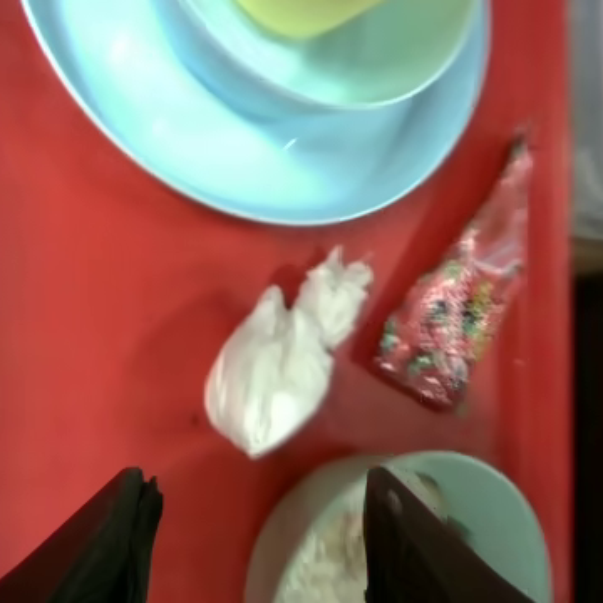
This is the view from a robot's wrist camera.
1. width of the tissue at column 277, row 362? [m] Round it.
About 0.04 metres across.
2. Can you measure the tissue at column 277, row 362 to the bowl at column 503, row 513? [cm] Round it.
That's roughly 10 centimetres.
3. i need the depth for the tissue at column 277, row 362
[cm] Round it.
18 centimetres, roughly.
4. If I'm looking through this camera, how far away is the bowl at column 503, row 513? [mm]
195 millimetres or so.
